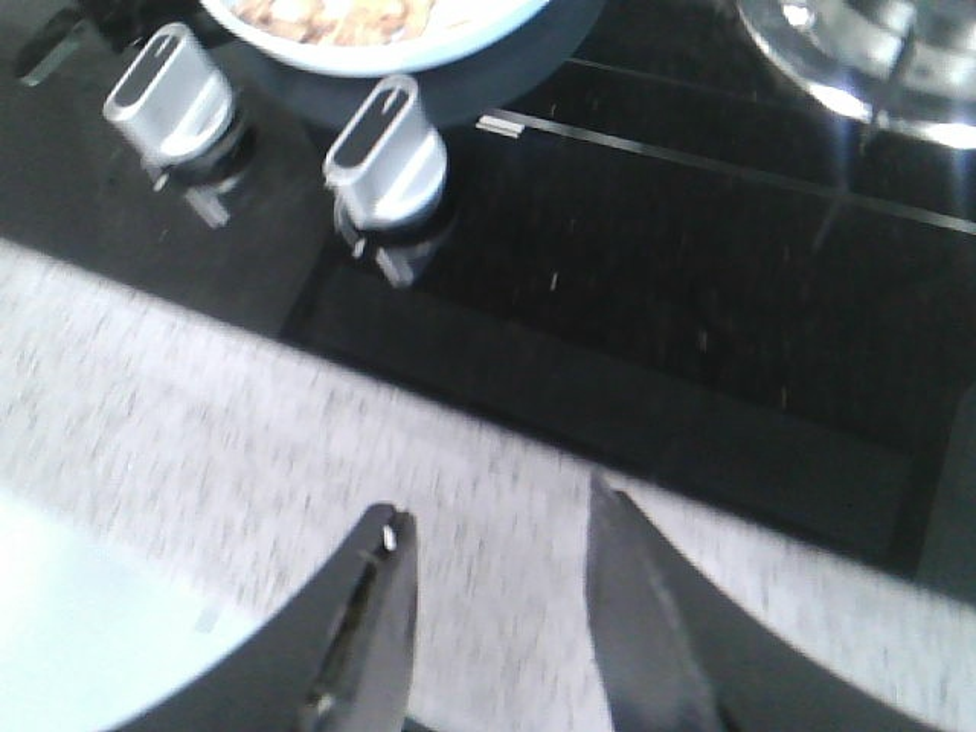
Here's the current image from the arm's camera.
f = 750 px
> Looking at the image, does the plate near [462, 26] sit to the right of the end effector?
No
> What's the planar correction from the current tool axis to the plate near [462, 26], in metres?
Left 0.012 metres, up 0.085 metres
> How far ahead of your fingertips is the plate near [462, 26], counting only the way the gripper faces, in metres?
0.218 metres
